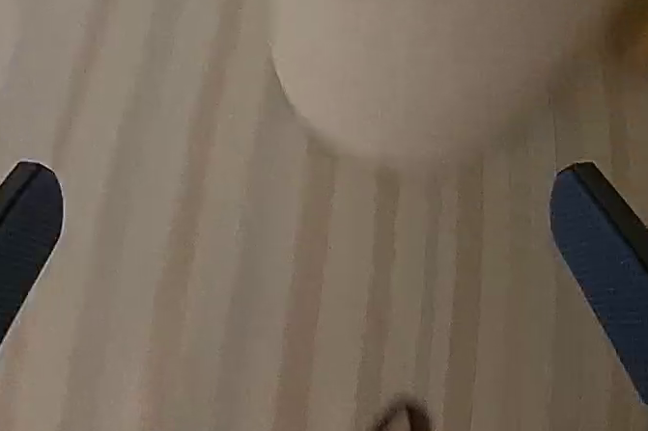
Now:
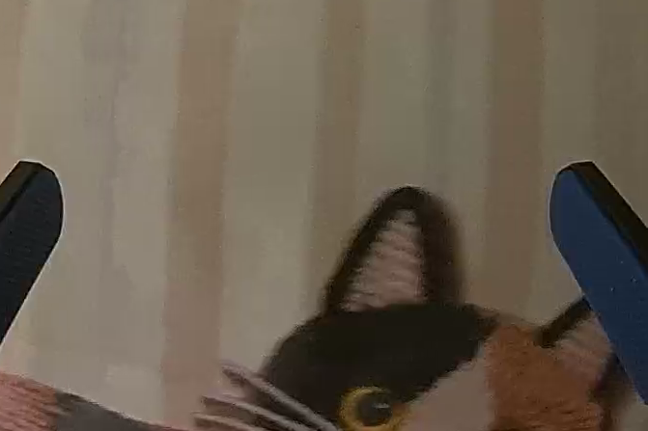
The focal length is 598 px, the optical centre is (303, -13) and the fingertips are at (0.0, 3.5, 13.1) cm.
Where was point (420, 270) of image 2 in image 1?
out of view
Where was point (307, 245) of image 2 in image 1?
[354, 425]
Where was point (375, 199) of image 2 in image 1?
[388, 405]
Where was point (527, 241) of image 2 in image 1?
[465, 429]
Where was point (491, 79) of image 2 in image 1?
[449, 350]
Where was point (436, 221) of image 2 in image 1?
[420, 415]
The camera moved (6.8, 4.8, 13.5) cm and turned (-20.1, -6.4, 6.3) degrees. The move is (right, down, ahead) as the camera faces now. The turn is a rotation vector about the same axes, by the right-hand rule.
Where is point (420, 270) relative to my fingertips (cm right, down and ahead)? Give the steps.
In image 1: out of view, so can't triangulate
Depth ≈ 13.7 cm
Right of the camera ≈ 3.0 cm
Down from the camera ≈ 7.2 cm
Offset = (right, down, depth) − fingertips = (3.0, 7.2, 13.7) − (0.0, 3.5, 13.1) = (3.0, 3.7, 0.6) cm
Between the fingers? no
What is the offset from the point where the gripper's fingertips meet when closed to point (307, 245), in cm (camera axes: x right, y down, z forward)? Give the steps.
In image 1: (354, 425)
Lens distortion: too large to triangulate
Depth ≈ 14.2 cm
Right of the camera ≈ 0.1 cm
Down from the camera ≈ 6.6 cm
Offset = (right, down, depth) − fingertips = (0.1, 6.6, 14.2) − (0.0, 3.5, 13.1) = (0.1, 3.1, 1.1) cm
Between the fingers? no
